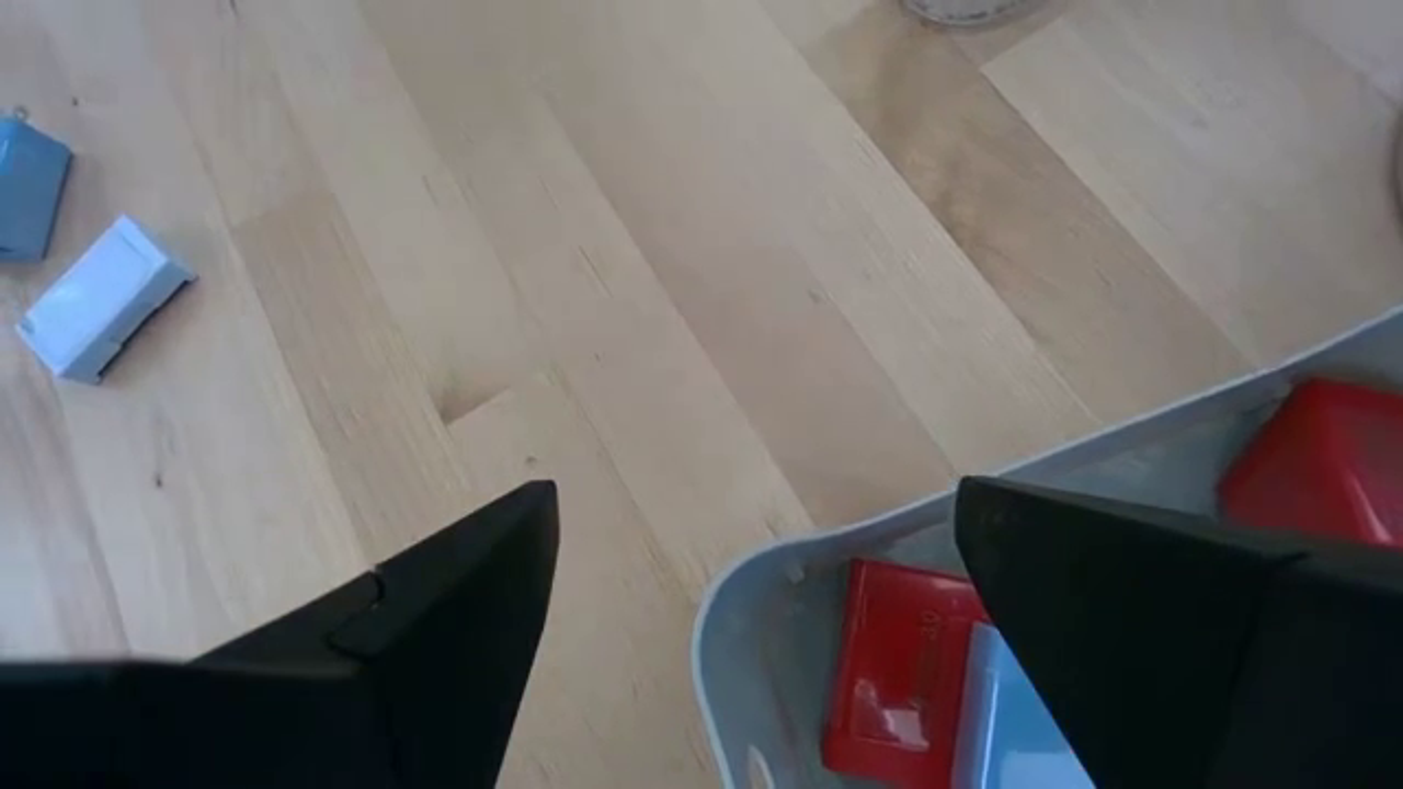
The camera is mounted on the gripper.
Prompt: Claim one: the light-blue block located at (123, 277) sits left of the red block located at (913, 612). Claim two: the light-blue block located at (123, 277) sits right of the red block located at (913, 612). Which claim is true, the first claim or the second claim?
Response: the first claim

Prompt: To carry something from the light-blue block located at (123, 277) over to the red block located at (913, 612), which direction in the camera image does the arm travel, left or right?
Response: right

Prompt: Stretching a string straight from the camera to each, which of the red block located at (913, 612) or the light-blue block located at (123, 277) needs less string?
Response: the red block

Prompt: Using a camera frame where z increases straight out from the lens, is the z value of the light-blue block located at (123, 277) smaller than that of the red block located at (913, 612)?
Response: no

